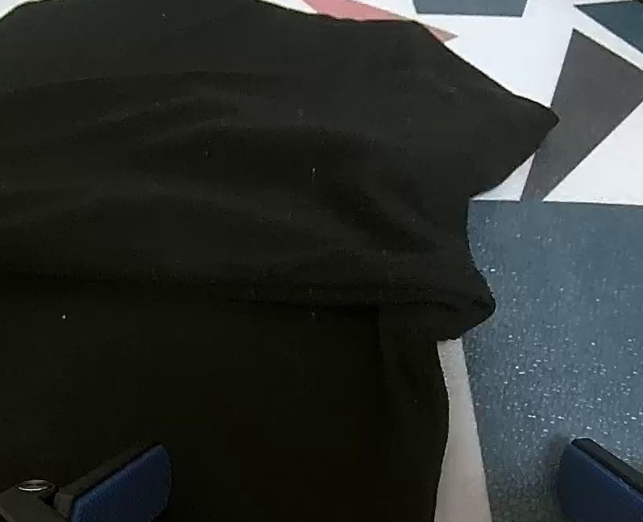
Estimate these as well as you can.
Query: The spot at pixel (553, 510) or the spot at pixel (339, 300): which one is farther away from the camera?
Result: The spot at pixel (339, 300)
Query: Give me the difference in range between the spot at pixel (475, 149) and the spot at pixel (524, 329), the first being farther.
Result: 1.6 inches
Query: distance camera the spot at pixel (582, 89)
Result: 10.6 inches
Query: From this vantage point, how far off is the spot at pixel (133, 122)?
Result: 9.5 inches
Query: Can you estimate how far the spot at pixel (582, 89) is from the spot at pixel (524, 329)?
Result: 6.1 inches
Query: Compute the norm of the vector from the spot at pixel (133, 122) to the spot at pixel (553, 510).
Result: 8.4 inches
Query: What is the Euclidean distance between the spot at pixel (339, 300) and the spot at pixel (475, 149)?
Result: 3.4 inches
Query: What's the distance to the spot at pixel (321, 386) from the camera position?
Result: 6.6 inches
